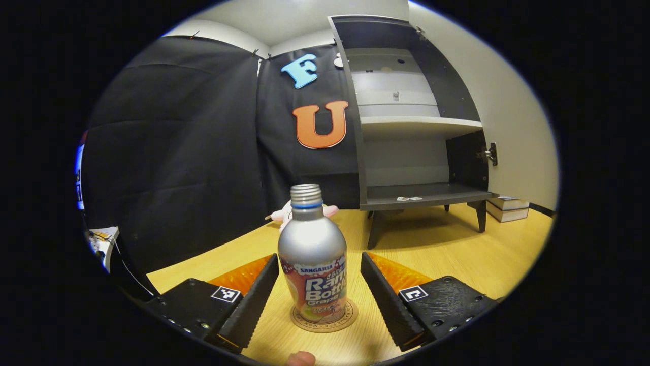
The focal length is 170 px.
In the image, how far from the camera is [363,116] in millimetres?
531

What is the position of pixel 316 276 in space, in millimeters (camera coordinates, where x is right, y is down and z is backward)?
(-6, 82, -110)

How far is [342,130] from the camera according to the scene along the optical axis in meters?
0.70

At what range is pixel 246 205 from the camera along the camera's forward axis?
771 mm

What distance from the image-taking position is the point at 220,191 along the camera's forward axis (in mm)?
672

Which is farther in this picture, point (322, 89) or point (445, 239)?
point (322, 89)

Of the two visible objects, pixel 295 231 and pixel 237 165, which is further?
pixel 237 165

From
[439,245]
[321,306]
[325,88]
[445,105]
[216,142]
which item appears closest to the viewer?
[321,306]

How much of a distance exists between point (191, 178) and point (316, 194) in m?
0.74

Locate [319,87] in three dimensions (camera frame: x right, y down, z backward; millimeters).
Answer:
(-23, -622, -761)

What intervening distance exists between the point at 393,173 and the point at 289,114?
0.64m

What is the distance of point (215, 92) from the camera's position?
1.954 feet

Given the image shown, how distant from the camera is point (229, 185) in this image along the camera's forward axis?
0.71 m

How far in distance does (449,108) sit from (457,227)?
44.5 centimetres

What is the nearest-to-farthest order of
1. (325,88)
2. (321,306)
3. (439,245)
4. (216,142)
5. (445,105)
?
(321,306) < (439,245) < (445,105) < (216,142) < (325,88)

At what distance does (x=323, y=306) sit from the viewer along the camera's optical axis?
11.6cm

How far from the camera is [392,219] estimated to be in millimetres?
523

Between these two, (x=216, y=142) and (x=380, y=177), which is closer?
(x=380, y=177)

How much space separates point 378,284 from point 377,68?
77.6 centimetres

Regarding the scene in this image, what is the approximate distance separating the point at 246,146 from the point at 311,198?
0.80 metres

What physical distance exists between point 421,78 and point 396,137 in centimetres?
40.6

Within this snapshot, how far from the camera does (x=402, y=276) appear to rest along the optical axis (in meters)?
0.09

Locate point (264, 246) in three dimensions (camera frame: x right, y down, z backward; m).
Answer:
(-0.169, 0.201, -0.418)
